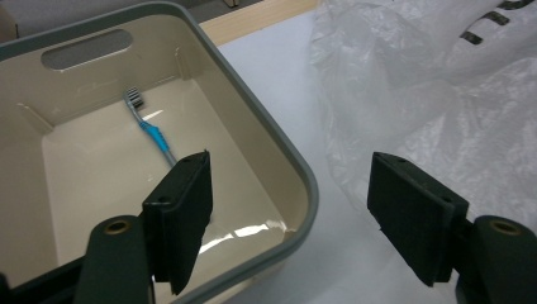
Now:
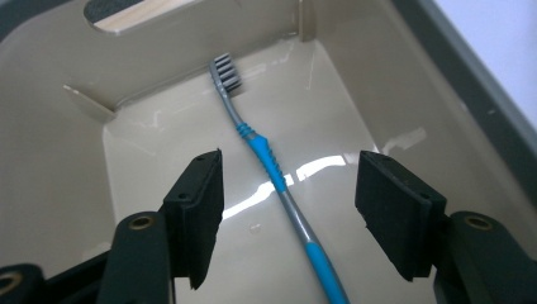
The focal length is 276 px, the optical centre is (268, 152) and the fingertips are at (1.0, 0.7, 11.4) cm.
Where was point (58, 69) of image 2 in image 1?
[16, 91]
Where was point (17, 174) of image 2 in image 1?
out of view
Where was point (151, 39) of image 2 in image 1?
[84, 76]
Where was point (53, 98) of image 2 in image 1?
[8, 111]
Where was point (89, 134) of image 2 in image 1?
[32, 142]
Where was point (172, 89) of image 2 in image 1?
[98, 111]
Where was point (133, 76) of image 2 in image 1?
[70, 100]
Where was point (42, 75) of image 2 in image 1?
[4, 93]
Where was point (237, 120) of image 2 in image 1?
[140, 120]
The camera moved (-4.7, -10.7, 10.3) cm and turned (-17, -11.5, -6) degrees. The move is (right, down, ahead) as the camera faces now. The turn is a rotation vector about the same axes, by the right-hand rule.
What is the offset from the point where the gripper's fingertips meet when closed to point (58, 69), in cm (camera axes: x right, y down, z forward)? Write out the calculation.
Match in image 1: (16, 91)
Lens distortion: small
Corrected for the turn = (16, 91) rotated by (17, 11.5, 6) degrees = (91, -11)
Parallax in y = -11 - 69 = -80 px
Pixels from centre = -11 - 152 = -163 px
Depth = (focal length · move down - pixels from centre · move ahead) / parallax = (276 · (-10.7) - (-163) · 10.3) / (-80) = (-2953.2 - (-1678.9)) / (-80) = -1274.3 / (-80) = 15.9 cm
Right of the camera ≈ -12.2 cm
Down from the camera ≈ -4.9 cm
From the fingertips = (right, down, depth) - fingertips = (-12.2, -4.9, 15.9) - (1.0, 0.7, 11.4) = (-13.2, -5.6, 4.5) cm
Between the fingers? no
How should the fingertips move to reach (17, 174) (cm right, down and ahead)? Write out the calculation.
Match in image 1: out of view, so can't triangulate
Depth ≈ 12.8 cm
Right of the camera ≈ -11.8 cm
Down from the camera ≈ 1.0 cm
From the fingertips = (right, down, depth) - fingertips = (-11.8, 1.0, 12.8) - (1.0, 0.7, 11.4) = (-12.8, 0.3, 1.4) cm
Between the fingers? no
